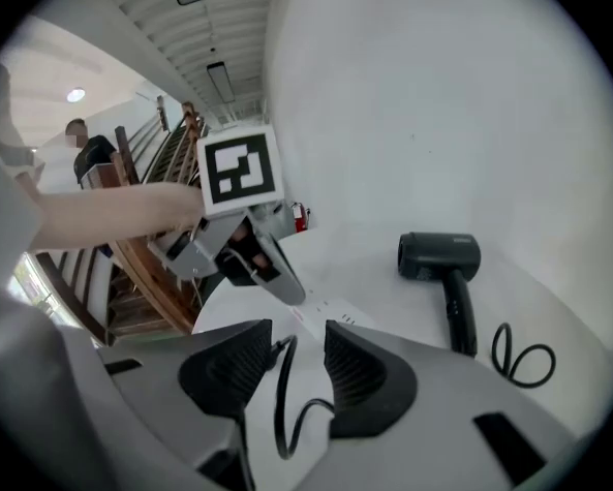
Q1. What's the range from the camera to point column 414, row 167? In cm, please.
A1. 35.8 centimetres from the camera.

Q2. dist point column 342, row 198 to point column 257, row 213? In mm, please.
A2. Best guess: 807 millimetres.

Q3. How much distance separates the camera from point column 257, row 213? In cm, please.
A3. Close to 14.0 centimetres.

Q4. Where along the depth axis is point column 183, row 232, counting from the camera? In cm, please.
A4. About 13.3 centimetres from the camera.

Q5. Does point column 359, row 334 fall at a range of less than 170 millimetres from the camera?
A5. Yes.

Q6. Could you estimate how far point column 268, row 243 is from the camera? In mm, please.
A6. 143 millimetres.

